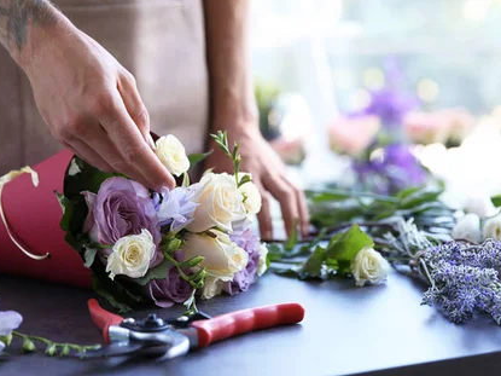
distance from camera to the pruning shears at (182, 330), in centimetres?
96
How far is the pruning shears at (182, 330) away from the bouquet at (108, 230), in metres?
0.14
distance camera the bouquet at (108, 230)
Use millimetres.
1043
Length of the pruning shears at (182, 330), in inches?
8
